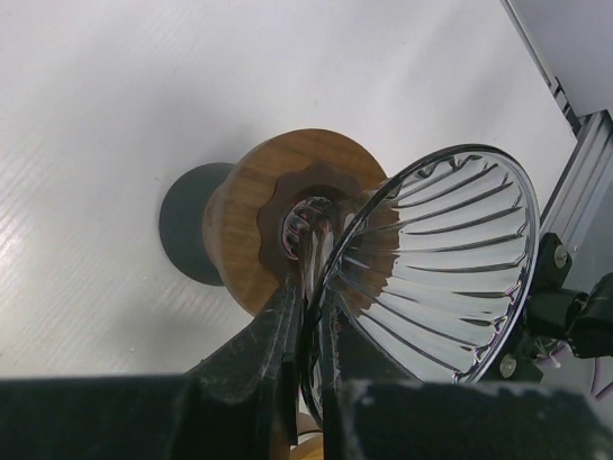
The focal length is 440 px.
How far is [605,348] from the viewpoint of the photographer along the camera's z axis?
429 millimetres

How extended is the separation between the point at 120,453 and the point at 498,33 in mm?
559

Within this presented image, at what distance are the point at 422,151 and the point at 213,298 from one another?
9.71 inches

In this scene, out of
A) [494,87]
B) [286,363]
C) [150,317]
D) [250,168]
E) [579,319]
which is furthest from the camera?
[494,87]

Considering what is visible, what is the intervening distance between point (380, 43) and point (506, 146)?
20.6 cm

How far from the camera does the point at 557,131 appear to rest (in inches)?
21.74

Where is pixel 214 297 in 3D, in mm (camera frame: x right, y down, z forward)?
(-69, 51, 336)

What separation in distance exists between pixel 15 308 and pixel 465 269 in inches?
10.37

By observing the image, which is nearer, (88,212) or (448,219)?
(448,219)

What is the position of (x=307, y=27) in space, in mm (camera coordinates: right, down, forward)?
(1, -165, 365)

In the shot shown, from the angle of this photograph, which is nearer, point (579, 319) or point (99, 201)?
point (99, 201)

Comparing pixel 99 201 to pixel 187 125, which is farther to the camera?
pixel 187 125

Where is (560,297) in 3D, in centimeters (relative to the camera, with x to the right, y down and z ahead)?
(29.4, 7.8, 48.8)

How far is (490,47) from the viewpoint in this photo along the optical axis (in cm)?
47.9

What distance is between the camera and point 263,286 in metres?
0.198

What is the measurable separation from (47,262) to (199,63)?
0.169 metres

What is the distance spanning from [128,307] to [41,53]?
0.547 feet

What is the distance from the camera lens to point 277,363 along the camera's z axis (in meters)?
0.082

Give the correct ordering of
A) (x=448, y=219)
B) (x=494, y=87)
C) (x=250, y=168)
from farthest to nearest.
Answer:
(x=494, y=87), (x=250, y=168), (x=448, y=219)

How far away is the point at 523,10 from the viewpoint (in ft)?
1.776

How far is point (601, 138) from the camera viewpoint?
60.8 centimetres

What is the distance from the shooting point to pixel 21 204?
0.900 ft

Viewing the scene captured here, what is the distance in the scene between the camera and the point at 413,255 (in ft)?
0.586
